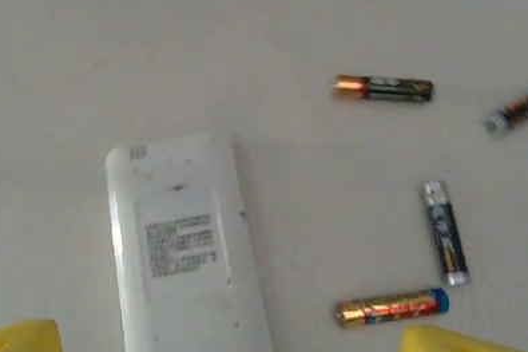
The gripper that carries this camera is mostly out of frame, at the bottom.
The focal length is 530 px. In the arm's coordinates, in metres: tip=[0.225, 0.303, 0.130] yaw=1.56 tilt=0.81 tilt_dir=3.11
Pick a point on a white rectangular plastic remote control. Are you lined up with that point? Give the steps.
White rectangular plastic remote control: pixel (193, 300)
Spot straight below the gripper: (225, 348)
Gap right in the picture ≈ -0.012 m
Gap up in the picture ≈ 0.016 m
Picture right, in the arm's axes = (cos(yaw), sin(yaw)) = (cos(1.56), sin(1.56)) = (0.011, 1.000)
Picture up, in the arm's axes = (-sin(yaw), cos(yaw)) = (-1.000, 0.011)
Move = gap right · picture right + gap up · picture up = -0.012 · (0.011, 1.000) + 0.016 · (-1.000, 0.011) = (-0.016, -0.012) m
Target = tip + move = (0.225, 0.303) + (-0.016, -0.012) = (0.209, 0.291) m
Distance to move = √((-0.016)² + (-0.012)²) = 0.02000 m
Lined up (within 0.02 m)? 0.02000 ≥ 0.02, so no
